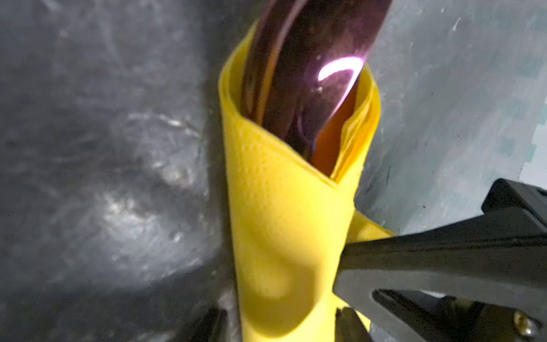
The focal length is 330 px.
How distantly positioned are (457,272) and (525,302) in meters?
0.020

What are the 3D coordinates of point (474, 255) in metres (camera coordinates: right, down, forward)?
(0.071, 0.027, 0.118)

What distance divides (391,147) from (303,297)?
0.076 m

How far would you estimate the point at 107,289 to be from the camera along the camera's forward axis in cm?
7.1

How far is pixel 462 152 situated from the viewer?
22.2 centimetres

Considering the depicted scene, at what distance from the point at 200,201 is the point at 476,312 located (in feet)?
0.410

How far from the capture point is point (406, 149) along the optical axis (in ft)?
0.506

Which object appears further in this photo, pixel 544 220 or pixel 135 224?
pixel 544 220

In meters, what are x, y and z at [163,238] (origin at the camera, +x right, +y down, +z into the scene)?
(-0.025, 0.014, 0.076)

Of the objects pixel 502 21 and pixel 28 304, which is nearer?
pixel 28 304

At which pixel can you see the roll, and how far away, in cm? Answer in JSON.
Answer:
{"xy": [284, 253], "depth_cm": 8.7}

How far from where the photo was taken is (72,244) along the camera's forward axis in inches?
2.46

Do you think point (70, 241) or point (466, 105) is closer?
point (70, 241)

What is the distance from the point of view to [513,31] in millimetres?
215

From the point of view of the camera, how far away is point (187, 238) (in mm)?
81

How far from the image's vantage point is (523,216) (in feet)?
0.430

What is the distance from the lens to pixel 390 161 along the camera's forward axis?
0.147 meters

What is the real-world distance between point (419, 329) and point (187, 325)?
9.2 cm
